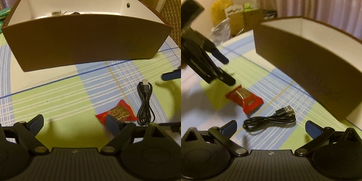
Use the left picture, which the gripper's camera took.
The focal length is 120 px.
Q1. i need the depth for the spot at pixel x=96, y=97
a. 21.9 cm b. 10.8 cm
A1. a

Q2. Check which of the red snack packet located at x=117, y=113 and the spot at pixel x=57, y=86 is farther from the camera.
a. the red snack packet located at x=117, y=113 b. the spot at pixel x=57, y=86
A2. b

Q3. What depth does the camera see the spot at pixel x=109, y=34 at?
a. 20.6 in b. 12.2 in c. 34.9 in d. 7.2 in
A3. d

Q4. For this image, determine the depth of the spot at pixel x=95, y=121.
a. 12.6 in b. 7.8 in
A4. b

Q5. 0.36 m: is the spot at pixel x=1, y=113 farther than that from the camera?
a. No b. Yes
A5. a

